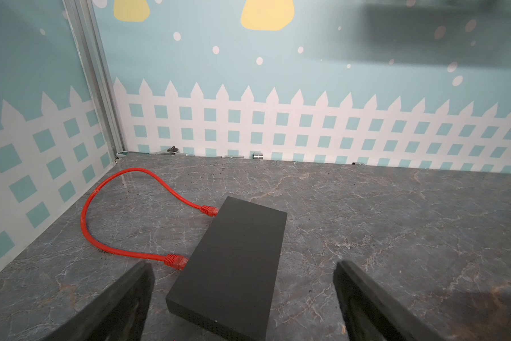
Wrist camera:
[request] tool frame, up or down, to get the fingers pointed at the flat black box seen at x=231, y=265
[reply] down
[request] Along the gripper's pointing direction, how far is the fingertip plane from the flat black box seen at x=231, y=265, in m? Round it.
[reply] 0.08
